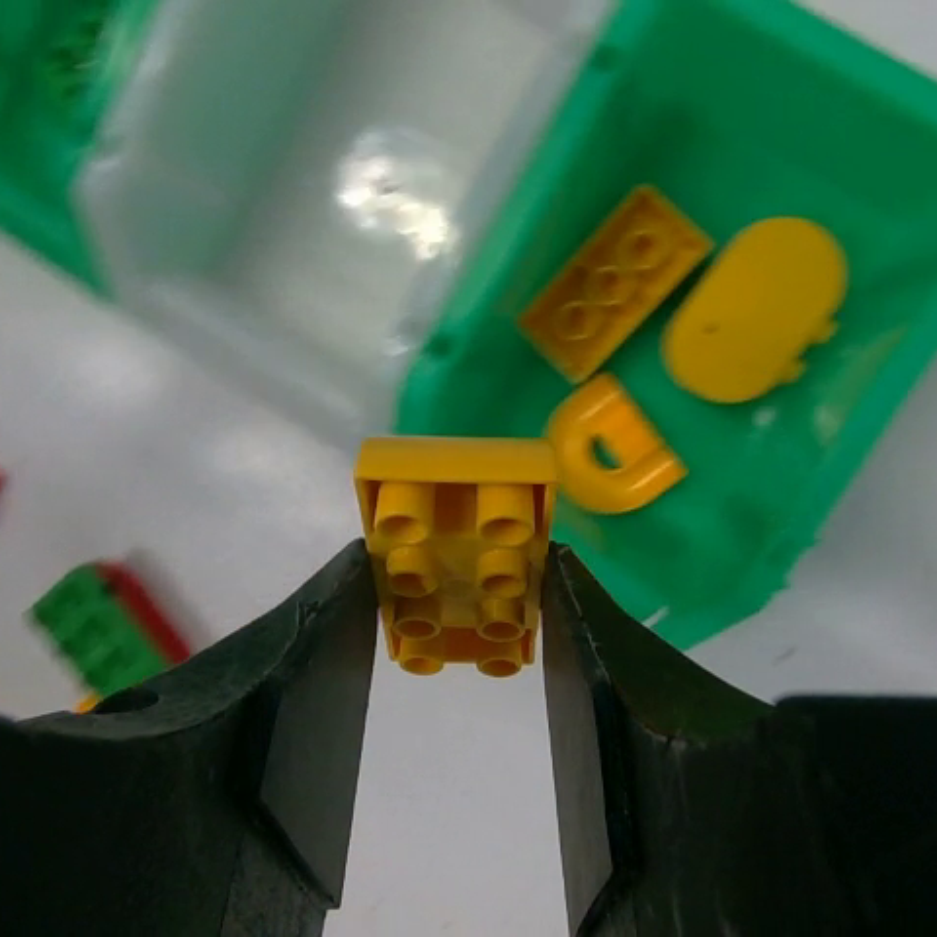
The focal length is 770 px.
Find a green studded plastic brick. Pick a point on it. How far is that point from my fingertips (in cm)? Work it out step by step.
Where the fingertips would meet: pixel (458, 560), depth ≈ 14.9 cm
Green studded plastic brick: pixel (90, 629), depth ≈ 30.8 cm
Ahead = object depth − fingertip depth = 30.8 − 14.9 = 15.9 cm
Right of the fingertips ≈ -15.4 cm
Down from the fingertips ≈ 4.8 cm
Straight-line distance = √(ahead² + right² + down²) = √(15.9² + (-15.4)² + 4.8²) = 22.6 cm
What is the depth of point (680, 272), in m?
0.26
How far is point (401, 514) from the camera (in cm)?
11.8
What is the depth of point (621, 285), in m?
0.26
